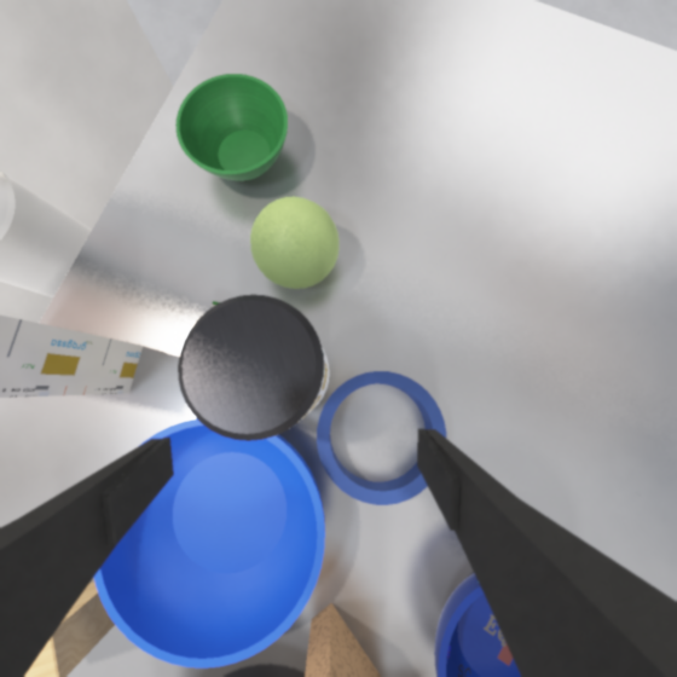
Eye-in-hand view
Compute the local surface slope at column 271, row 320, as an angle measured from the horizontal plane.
About 0 deg.
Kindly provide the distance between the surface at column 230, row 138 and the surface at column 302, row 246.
About 6.2 inches.
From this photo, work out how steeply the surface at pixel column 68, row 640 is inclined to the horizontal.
About 90 deg.
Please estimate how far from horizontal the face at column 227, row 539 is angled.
About 0 deg.
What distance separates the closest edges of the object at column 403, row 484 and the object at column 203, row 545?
About 0.4 inches.
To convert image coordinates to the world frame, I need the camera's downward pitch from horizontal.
About 82 deg.
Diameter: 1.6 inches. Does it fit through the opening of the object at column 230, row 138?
Yep.
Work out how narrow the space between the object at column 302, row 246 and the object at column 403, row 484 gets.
About 3.0 inches.
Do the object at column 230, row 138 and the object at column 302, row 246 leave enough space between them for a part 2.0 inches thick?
Nope.
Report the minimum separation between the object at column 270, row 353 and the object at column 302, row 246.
About 1.1 inches.
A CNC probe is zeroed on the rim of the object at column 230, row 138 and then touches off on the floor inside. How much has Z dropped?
About 1.4 inches.
